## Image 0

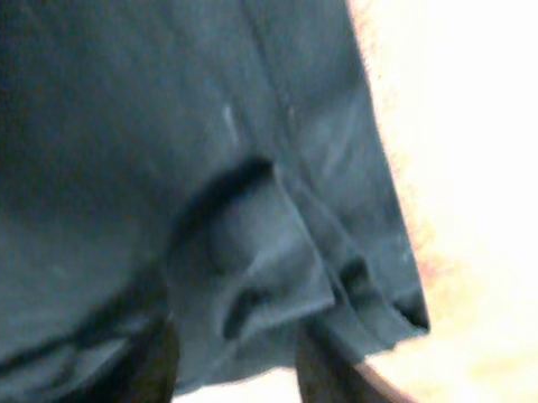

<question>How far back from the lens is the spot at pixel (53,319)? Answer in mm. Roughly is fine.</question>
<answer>about 163 mm</answer>
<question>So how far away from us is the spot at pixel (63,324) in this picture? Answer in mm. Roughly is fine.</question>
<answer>about 164 mm</answer>
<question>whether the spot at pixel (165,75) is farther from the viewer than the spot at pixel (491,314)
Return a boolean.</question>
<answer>false</answer>
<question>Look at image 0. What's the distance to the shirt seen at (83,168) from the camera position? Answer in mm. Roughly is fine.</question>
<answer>about 121 mm</answer>
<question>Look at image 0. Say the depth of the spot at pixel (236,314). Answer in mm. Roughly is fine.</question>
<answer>about 141 mm</answer>
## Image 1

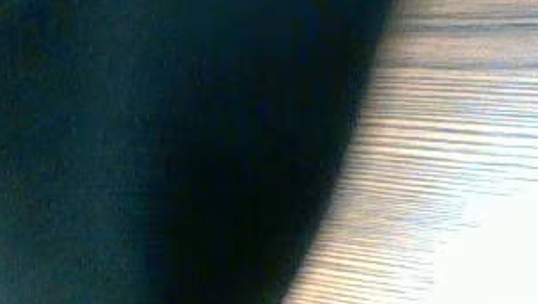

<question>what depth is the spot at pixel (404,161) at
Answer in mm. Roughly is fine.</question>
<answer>about 192 mm</answer>
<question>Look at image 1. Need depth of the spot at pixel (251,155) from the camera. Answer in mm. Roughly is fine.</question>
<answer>about 172 mm</answer>
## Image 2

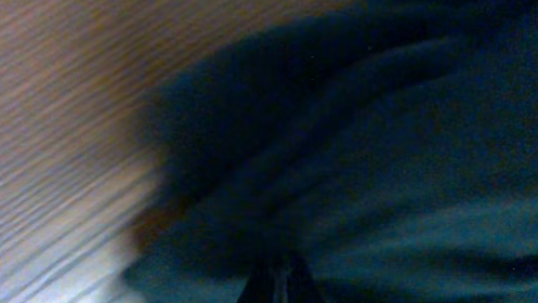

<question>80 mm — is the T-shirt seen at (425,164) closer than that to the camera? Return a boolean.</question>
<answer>false</answer>
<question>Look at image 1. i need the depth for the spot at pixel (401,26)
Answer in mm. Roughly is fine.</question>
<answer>about 178 mm</answer>
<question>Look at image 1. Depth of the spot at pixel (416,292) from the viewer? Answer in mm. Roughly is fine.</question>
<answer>about 207 mm</answer>
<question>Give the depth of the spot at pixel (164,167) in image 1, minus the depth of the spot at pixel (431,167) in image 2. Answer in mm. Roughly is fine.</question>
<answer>31 mm</answer>
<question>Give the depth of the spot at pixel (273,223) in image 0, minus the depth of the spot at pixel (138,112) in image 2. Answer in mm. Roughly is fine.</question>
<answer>21 mm</answer>
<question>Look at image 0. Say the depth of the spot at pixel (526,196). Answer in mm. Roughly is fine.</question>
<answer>about 116 mm</answer>
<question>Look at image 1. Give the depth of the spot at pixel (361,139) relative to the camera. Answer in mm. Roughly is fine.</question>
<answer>about 192 mm</answer>
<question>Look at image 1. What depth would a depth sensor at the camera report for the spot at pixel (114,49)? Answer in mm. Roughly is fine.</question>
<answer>about 159 mm</answer>
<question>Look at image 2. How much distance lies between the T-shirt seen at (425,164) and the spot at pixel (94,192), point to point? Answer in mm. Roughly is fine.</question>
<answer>about 103 mm</answer>
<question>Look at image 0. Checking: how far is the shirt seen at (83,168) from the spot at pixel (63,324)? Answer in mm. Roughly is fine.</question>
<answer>about 89 mm</answer>
